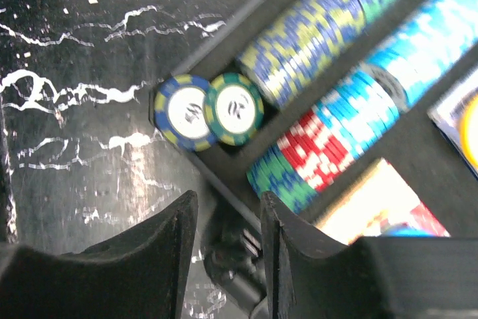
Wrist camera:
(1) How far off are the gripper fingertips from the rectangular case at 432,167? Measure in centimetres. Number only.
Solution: 13
